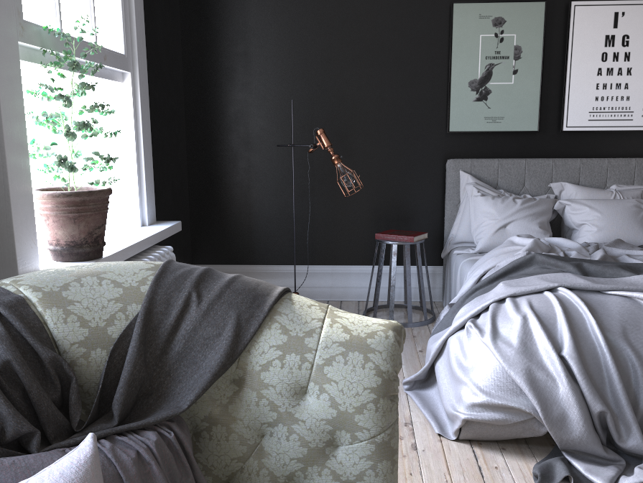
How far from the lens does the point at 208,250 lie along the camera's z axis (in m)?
5.93

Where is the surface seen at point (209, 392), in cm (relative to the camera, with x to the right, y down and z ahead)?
(-31, 42, 177)

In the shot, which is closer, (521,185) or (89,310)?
(89,310)

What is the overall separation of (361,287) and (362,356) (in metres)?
4.09

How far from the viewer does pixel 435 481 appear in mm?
2777

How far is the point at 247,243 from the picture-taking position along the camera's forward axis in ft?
19.4

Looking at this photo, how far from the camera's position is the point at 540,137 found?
559 centimetres

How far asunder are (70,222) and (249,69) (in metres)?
3.05

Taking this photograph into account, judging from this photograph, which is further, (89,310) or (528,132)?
(528,132)

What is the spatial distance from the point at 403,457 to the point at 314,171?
3.25 meters

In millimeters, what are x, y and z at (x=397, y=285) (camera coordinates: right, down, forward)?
(702, 408, 5858)

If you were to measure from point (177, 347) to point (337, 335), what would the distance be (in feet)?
1.47

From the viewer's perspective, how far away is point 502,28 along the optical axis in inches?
213

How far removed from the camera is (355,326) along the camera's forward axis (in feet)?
6.12

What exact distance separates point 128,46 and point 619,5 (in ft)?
13.0

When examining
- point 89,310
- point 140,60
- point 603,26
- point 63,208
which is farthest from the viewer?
point 603,26

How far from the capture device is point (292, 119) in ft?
16.8

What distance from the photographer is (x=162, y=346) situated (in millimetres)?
1728

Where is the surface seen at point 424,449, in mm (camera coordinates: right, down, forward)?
(500, 1012, 3062)

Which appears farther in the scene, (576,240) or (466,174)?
(466,174)

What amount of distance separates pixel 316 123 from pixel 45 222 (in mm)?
3099

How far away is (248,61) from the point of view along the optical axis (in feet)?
18.5

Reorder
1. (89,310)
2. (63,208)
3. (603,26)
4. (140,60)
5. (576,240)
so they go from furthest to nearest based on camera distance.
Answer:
(603,26) → (576,240) → (140,60) → (63,208) → (89,310)
